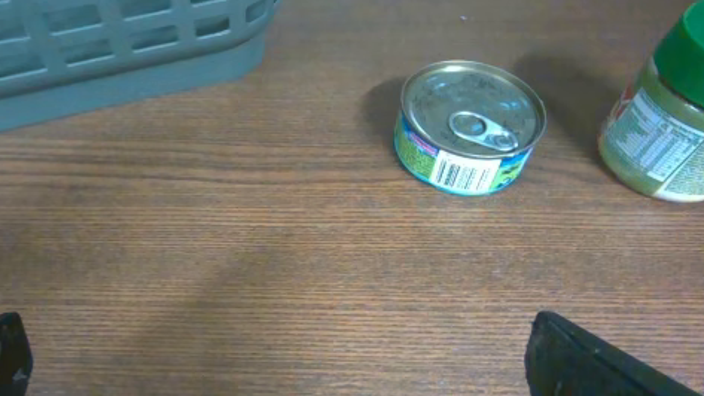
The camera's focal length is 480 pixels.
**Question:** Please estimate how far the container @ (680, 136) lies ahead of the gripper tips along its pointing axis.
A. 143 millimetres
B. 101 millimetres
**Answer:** A

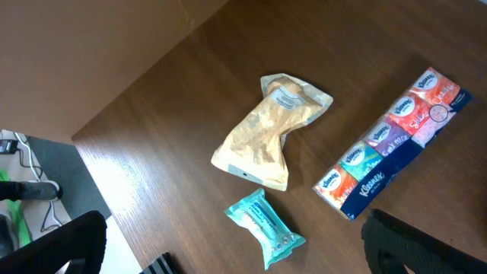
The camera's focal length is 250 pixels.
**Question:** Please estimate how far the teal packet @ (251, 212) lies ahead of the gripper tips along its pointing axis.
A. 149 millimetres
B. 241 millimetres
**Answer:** B

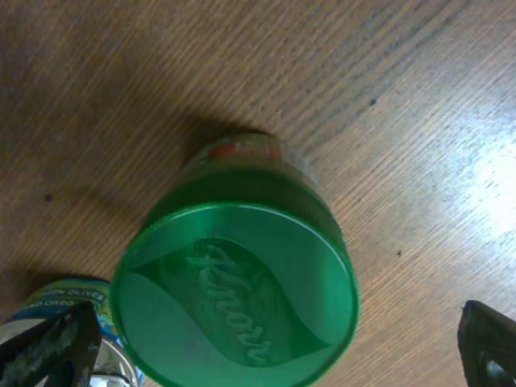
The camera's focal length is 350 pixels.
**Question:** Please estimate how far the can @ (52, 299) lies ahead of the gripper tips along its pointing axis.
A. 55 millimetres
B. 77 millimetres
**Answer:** A

